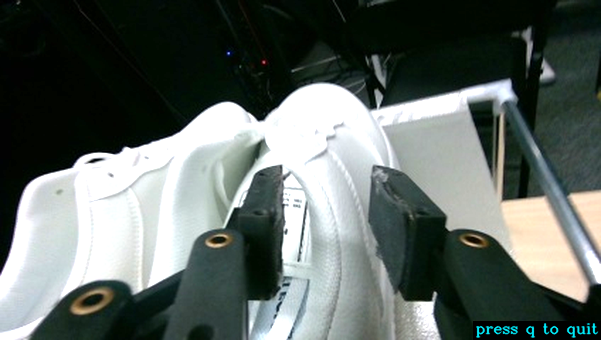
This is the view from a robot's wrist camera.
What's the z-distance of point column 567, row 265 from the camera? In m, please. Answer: 0.30
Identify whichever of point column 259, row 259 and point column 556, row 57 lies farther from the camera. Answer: point column 556, row 57
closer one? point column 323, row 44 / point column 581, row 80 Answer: point column 581, row 80
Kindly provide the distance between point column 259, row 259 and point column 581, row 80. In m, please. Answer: 1.78
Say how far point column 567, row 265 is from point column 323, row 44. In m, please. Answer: 2.13
